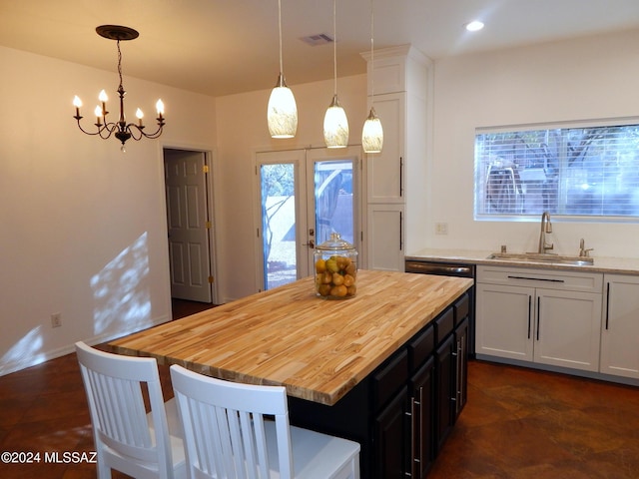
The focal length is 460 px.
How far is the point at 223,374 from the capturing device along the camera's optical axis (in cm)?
148

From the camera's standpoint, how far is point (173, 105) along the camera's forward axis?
17.0 ft

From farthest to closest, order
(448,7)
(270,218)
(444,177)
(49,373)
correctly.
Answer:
(270,218), (444,177), (49,373), (448,7)

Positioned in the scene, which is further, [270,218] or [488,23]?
[270,218]

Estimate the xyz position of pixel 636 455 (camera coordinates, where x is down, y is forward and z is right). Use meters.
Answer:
(1.19, 2.50, 1.74)

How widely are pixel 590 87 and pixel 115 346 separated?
4.04 metres

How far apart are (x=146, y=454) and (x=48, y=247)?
3.19 metres

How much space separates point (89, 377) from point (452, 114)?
3.88 meters

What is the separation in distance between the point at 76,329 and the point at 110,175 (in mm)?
1532

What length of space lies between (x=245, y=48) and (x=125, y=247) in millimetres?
2366

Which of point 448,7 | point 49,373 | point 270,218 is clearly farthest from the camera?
point 270,218

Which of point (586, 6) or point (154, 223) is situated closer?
point (586, 6)

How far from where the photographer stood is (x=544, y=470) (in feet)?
7.81

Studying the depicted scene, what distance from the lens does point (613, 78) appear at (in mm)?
3715

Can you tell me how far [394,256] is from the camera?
4168 mm

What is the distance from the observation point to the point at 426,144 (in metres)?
4.48

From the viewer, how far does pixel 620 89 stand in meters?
3.70

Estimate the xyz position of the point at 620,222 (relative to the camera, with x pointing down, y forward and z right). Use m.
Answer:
(-0.15, 3.80, 2.51)

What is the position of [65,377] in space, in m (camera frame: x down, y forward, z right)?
(1.12, 3.69, -2.06)

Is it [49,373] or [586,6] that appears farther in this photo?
[49,373]

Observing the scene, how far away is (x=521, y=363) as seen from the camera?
377 cm

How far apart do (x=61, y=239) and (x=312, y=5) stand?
9.87ft

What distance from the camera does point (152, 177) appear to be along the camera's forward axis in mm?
4977
